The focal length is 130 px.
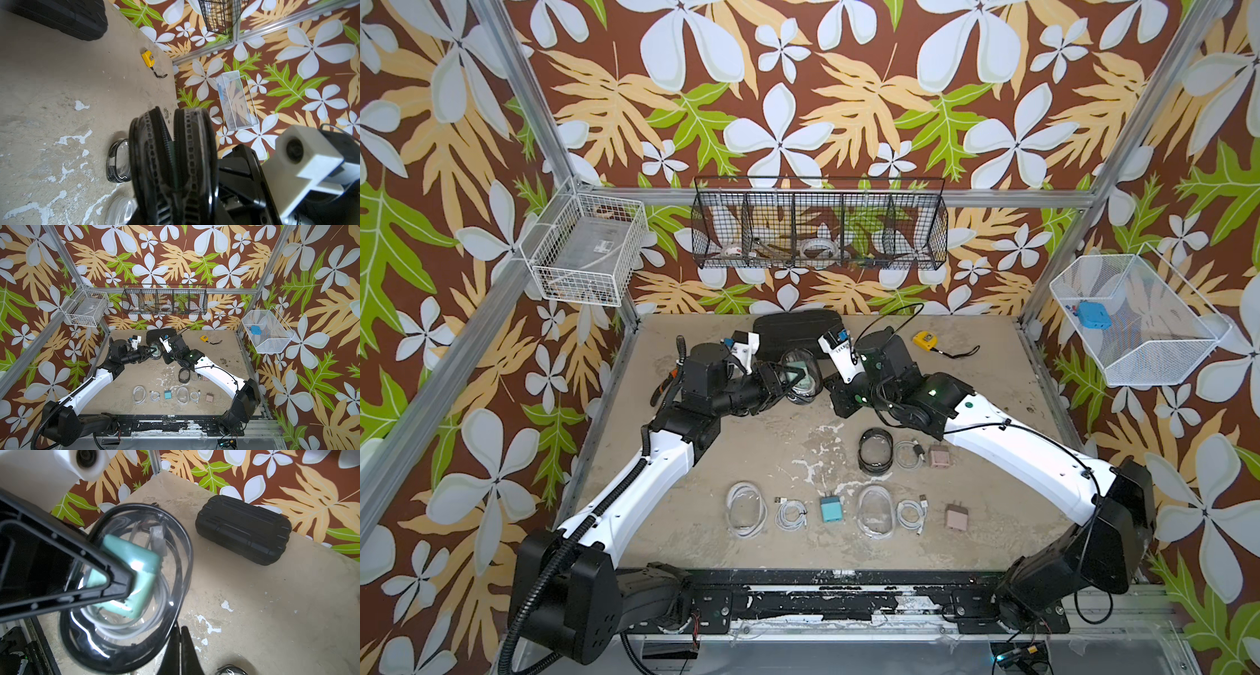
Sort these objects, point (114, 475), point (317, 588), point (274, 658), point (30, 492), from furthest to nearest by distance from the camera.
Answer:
point (114, 475), point (317, 588), point (274, 658), point (30, 492)

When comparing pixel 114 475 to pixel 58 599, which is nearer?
pixel 58 599

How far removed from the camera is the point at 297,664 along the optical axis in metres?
0.267

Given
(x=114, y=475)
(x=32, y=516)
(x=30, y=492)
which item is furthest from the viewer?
(x=114, y=475)

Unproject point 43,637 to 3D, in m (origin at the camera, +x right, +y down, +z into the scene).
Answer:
(-0.368, 0.191, 0.342)

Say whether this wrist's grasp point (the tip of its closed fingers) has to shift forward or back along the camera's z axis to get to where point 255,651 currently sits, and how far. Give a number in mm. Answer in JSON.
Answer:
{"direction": "forward", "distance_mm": 188}

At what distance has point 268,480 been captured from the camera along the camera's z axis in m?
0.380

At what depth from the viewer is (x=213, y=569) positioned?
37.7 centimetres

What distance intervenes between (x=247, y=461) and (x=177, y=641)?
0.498 meters

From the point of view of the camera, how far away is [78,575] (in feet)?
0.267

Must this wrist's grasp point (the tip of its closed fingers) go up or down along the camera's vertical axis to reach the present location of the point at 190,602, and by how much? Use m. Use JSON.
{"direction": "down", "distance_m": 0.051}

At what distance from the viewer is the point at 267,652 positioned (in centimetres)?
28.0

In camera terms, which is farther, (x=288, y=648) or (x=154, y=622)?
(x=288, y=648)

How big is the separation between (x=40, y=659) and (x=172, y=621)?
463mm

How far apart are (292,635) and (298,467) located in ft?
1.263

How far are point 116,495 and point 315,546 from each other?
76.8 centimetres

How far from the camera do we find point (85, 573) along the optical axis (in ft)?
0.266

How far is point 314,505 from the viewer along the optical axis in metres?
0.347

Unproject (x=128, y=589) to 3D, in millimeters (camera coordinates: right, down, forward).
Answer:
(-32, 17, 80)

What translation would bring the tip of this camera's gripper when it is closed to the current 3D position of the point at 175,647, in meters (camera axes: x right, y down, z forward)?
(-0.003, -0.005, -0.023)

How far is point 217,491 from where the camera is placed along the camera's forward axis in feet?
1.711

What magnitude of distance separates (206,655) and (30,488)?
35.9 centimetres

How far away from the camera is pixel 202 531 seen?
1.325 feet

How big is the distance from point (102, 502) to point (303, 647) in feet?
2.587

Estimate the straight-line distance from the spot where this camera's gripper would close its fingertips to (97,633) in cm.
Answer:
5.7

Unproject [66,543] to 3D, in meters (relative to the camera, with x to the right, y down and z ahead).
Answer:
(-0.065, -0.010, 0.073)

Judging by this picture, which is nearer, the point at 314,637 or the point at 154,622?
the point at 154,622
